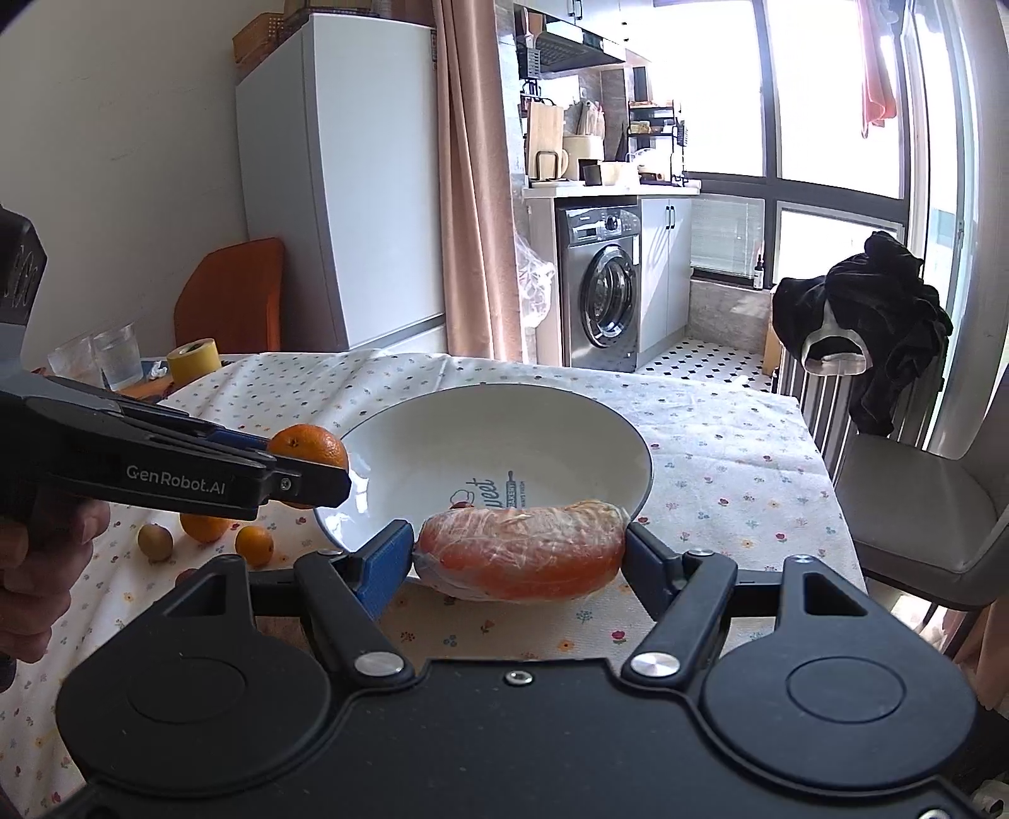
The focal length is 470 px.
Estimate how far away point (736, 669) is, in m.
0.052
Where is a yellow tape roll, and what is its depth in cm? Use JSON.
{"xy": [194, 360], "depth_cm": 52.8}
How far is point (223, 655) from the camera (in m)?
0.051
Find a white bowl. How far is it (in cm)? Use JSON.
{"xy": [485, 445], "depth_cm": 34.9}
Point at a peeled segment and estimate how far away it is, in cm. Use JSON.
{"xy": [552, 552], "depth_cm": 12.5}
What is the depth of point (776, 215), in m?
2.135
